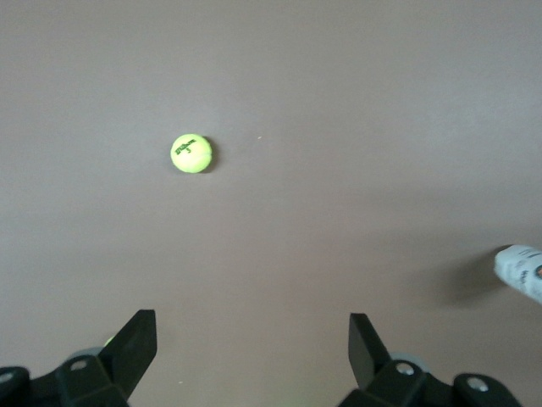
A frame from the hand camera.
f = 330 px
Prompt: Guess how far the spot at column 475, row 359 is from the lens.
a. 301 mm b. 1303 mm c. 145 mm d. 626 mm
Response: d. 626 mm

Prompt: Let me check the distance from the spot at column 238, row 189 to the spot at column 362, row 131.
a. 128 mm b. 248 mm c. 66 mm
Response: b. 248 mm

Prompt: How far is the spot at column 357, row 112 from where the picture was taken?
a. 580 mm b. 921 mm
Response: a. 580 mm

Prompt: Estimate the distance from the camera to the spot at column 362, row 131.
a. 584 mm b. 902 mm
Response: a. 584 mm

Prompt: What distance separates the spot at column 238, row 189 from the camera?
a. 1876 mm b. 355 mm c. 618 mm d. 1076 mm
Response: c. 618 mm

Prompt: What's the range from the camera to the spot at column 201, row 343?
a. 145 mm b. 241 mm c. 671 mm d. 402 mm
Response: c. 671 mm

